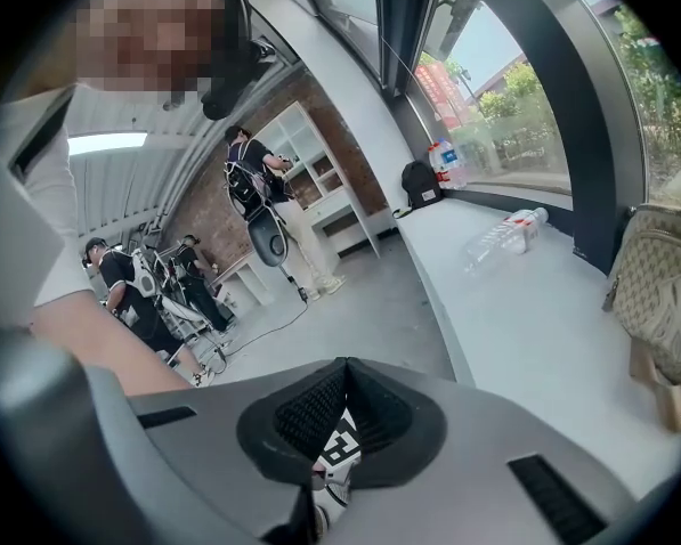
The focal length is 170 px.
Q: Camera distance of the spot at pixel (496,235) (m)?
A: approx. 0.22 m
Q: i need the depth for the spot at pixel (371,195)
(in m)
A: approx. 1.99 m
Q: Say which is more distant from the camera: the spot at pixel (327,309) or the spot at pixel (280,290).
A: the spot at pixel (280,290)
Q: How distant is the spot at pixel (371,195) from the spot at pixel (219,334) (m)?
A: approx. 2.93 m
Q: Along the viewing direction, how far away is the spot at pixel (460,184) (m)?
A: approx. 0.60 m
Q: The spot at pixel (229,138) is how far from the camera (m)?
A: approx. 1.12 m
